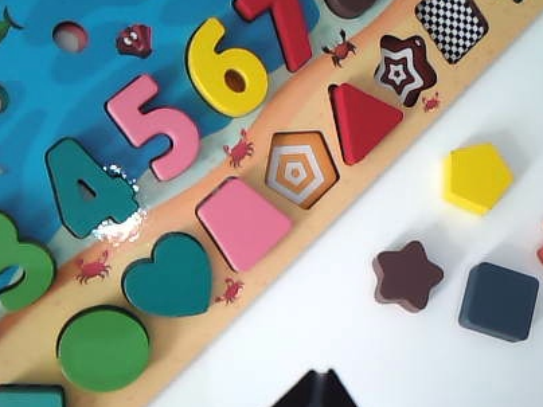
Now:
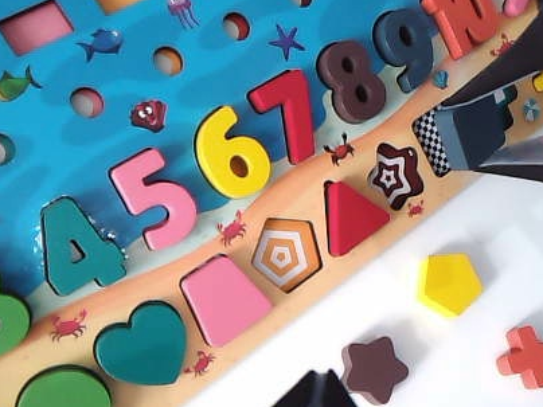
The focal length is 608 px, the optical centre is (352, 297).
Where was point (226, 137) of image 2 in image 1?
[216, 52]
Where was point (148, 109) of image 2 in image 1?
[133, 35]
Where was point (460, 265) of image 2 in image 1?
[486, 157]
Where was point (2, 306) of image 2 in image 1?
[24, 255]
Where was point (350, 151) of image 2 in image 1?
[351, 49]
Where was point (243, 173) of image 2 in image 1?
[241, 88]
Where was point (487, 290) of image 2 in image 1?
[519, 180]
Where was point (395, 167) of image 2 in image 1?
[403, 60]
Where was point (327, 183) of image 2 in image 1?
[331, 87]
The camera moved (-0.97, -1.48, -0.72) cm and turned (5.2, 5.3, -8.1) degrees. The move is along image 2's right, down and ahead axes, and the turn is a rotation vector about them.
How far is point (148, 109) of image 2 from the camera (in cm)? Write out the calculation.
Match in image 1: (133, 35)
Lens distortion: small
With the camera's turn undone = (133, 35) rotated by (-5.2, -5.3, 8.1) degrees = (113, 58)
Shift in y = 58 - 109 = -51 px
Pixels from centre = 58 - 297 = -239 px
Depth = (focal length · move down - pixels from centre · move ahead) / shift = (608 · (-1.48) - (-239) · (-0.72)) / (-51) = (-899.84 - 172.08) / (-51) = -1071.92 / (-51) = 21.0 cm
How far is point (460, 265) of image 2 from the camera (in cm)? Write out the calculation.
Match in image 1: (486, 157)
Lens distortion: small
With the camera's turn undone = (486, 157) rotated by (-5.2, -5.3, 8.1) degrees = (440, 231)
Shift in y = 231 - 265 = -34 px
Pixels from centre = 231 - 297 = -66 px
Depth = (focal length · move down - pixels from centre · move ahead) / shift = (608 · (-1.48) - (-66) · (-0.72)) / (-34) = (-899.84 - 47.52) / (-34) = -947.36 / (-34) = 27.9 cm
